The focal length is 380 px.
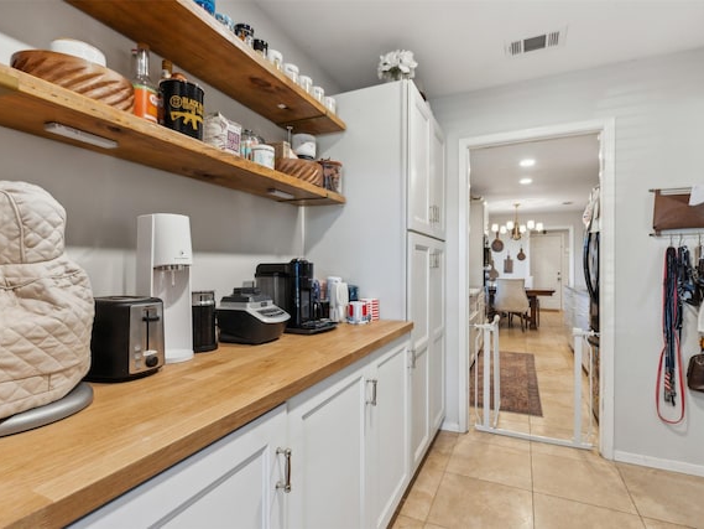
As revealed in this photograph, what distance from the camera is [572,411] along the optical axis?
3.10m

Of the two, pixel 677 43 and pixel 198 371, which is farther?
pixel 677 43

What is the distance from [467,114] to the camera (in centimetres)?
275

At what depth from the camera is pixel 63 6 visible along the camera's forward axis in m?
1.08

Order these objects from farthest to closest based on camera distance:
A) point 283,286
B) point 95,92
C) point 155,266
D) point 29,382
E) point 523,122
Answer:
point 523,122 > point 283,286 > point 155,266 > point 95,92 > point 29,382

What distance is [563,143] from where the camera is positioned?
384 centimetres

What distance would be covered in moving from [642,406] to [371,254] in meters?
1.93

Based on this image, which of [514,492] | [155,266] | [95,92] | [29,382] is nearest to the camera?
[29,382]

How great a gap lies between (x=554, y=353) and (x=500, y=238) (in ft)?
18.4

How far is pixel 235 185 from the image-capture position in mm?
1619

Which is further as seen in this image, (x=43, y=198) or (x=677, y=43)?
(x=677, y=43)

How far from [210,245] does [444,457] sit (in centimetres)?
192

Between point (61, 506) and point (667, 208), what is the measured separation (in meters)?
2.88

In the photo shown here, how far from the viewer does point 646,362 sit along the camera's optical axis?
2314mm

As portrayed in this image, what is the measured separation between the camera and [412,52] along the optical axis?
2.22m

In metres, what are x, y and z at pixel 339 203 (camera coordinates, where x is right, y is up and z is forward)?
(-0.07, 0.33, 2.07)

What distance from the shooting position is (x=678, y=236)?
224cm

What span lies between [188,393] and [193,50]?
1137 millimetres

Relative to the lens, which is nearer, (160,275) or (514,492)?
(160,275)

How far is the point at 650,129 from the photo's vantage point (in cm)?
230

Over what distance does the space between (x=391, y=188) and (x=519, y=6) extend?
1064 mm

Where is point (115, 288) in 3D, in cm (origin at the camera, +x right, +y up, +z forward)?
(-75, -7, 120)

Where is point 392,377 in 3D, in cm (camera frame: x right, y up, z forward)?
(18, -50, 169)
